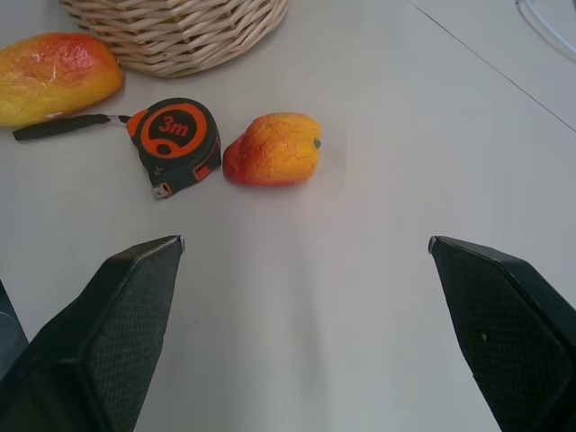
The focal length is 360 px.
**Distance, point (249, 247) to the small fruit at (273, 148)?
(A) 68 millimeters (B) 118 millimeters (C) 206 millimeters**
(A) 68 millimeters

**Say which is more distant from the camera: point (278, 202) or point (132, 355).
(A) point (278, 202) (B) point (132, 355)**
(A) point (278, 202)

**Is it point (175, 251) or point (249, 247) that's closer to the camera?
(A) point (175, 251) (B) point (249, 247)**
(A) point (175, 251)

